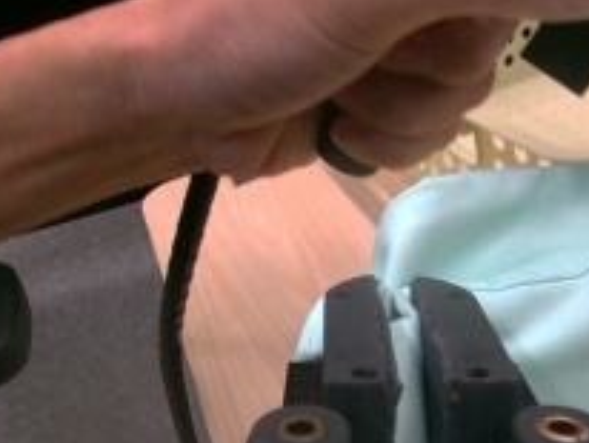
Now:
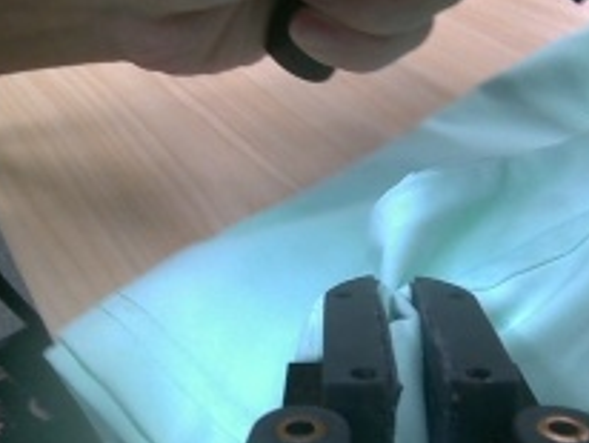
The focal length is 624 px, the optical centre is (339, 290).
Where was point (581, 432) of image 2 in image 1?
on the gripper
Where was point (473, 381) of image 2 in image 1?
on the gripper
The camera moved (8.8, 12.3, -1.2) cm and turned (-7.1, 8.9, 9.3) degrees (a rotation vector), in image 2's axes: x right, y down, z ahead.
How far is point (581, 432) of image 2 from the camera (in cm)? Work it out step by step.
Match in image 1: it moves with the camera, so can't triangulate
Depth ≈ 7.0 cm
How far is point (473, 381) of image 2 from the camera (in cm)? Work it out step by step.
Match in image 1: it moves with the camera, so can't triangulate
Depth ≈ 7.5 cm
